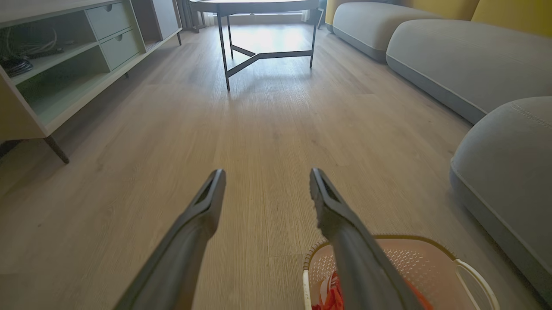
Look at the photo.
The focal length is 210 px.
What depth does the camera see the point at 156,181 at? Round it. 30 in
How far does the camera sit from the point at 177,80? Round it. 58 in
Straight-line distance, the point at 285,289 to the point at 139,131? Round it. 37 in
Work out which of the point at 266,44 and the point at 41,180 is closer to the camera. the point at 41,180
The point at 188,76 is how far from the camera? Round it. 60 in
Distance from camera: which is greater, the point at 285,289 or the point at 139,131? the point at 139,131
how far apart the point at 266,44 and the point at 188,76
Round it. 38 in
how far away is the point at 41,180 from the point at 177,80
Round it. 38 in
